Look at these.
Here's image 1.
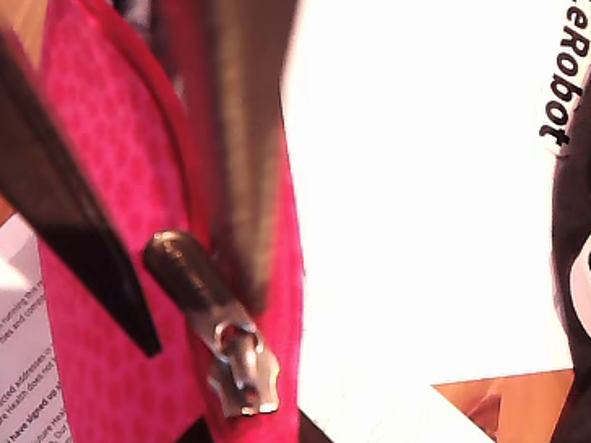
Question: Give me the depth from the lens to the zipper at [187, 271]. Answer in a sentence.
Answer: I'd estimate 108 mm.

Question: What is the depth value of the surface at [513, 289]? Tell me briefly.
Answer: Depth: 387 mm.

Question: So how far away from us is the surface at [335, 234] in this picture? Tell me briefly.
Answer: Estimated at 357 mm.

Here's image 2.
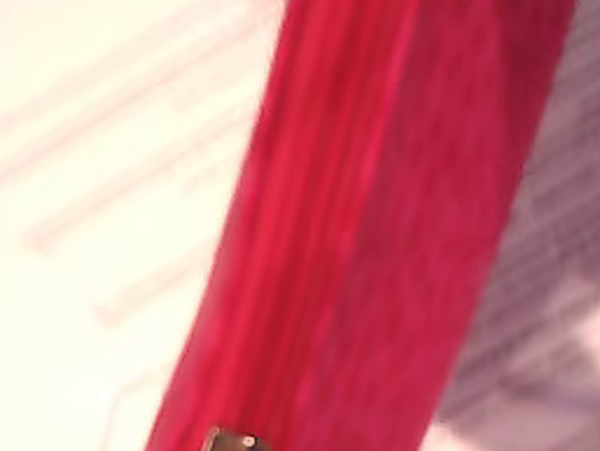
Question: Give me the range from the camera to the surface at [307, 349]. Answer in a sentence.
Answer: I'd estimate 113 mm.

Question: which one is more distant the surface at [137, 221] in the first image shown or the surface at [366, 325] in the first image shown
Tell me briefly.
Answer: the surface at [366, 325] in the first image shown

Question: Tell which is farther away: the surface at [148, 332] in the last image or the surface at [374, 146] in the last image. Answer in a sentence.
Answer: The surface at [148, 332] in the last image is deeper.

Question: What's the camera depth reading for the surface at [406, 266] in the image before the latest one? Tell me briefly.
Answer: 367 mm or so.

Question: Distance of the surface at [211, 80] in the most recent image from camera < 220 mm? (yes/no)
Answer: no

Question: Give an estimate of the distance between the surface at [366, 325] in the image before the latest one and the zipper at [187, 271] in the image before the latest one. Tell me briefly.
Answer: About 249 mm, straight-line.

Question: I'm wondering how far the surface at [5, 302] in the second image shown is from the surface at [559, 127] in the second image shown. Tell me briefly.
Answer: Estimated: 162 mm.

